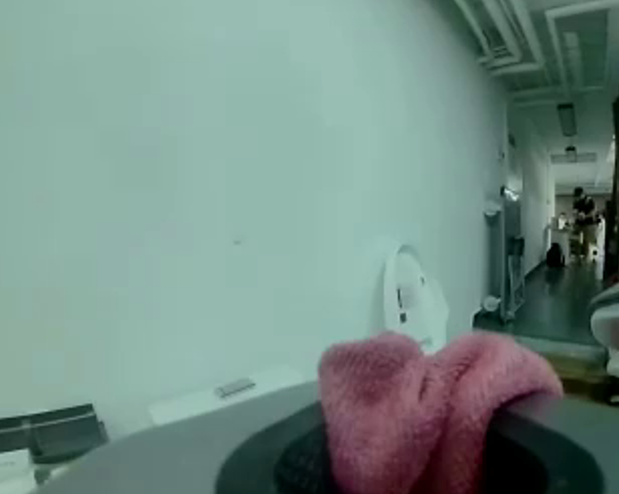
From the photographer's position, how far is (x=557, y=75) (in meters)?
2.283

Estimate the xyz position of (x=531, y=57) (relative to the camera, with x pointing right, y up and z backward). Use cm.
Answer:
(190.4, 172.1, -190.7)

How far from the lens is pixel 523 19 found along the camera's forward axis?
143.3 centimetres

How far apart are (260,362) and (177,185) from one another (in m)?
0.555

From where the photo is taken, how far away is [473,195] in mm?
2034

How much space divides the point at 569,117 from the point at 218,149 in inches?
170.30

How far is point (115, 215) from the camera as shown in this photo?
66.2 cm

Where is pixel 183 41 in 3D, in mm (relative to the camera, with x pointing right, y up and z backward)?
(-357, 524, -702)

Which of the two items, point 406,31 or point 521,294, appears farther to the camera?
point 521,294

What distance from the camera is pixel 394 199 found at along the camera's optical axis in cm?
134.8

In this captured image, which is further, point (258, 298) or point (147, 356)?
point (258, 298)

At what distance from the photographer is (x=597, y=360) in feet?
4.458

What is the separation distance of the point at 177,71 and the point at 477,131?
223.9 centimetres

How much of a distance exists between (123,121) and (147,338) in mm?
500

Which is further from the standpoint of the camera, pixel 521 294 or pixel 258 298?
pixel 521 294

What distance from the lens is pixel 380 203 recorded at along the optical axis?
4.197 feet

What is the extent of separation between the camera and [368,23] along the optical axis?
1.150 meters
